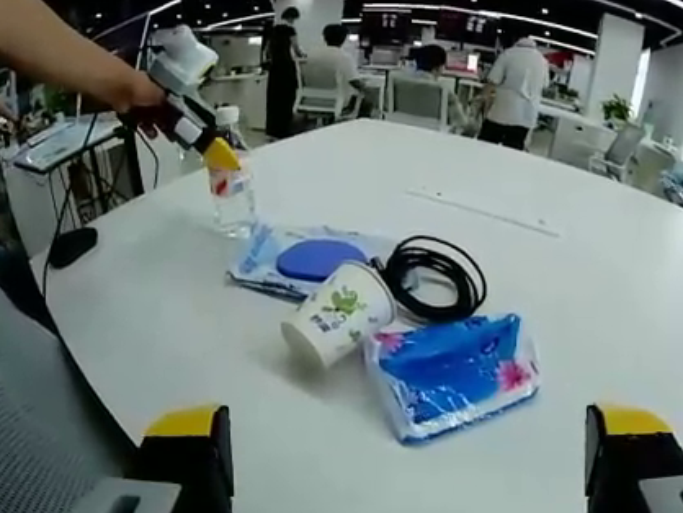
Input: Is the spot at pixel column 131, row 420 further back in the scene than the spot at pixel column 247, row 237?
Output: No
Input: The spot at pixel column 642, row 142 — depth? Reply in plain English.
Output: I'd say 211.0 cm.
Input: Is distance camera to the spot at pixel column 412, row 481 smaller than 8 cm?
Output: No
